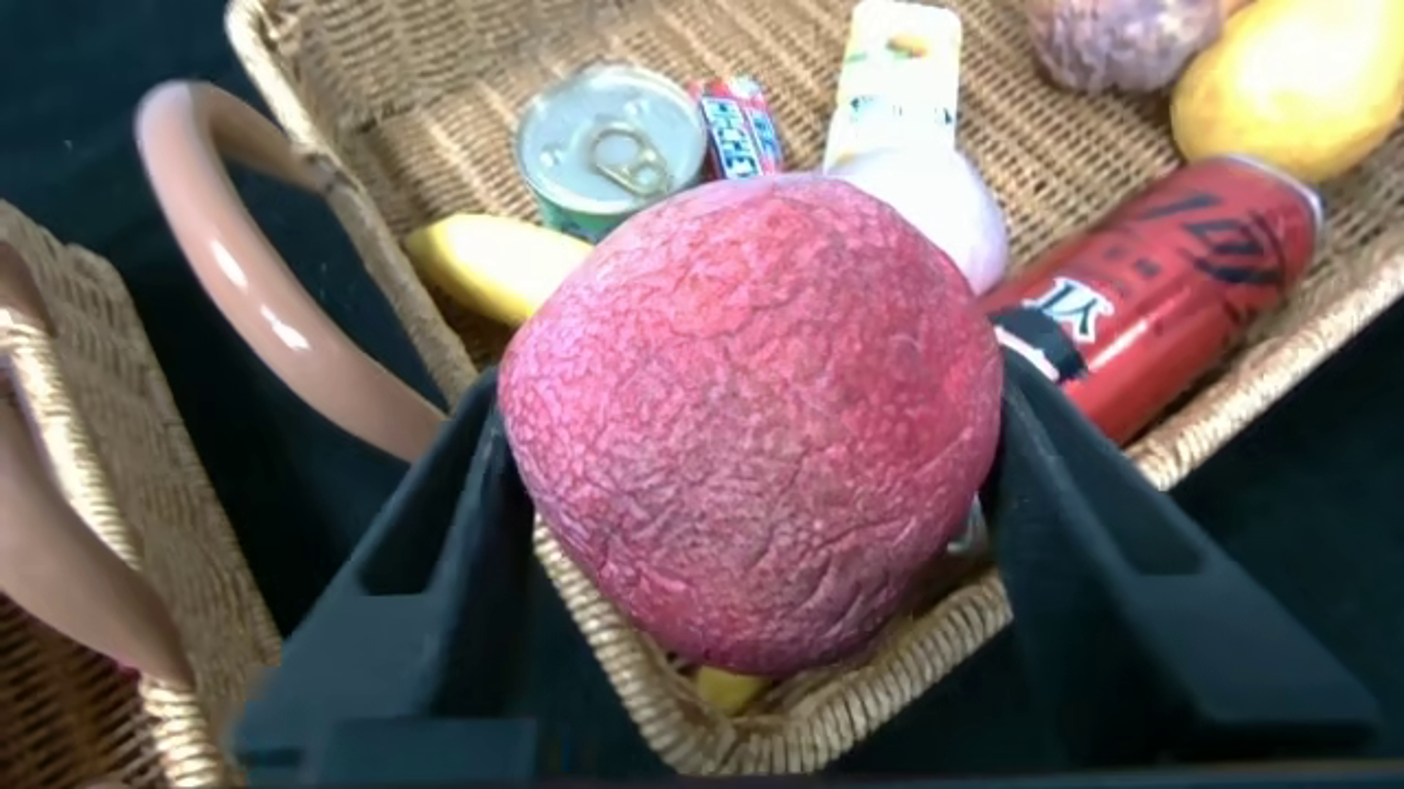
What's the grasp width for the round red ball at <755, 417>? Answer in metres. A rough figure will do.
0.06m

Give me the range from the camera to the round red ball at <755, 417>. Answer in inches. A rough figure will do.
3in

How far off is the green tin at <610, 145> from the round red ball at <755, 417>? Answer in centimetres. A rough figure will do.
18cm

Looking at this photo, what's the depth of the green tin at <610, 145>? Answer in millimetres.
231mm

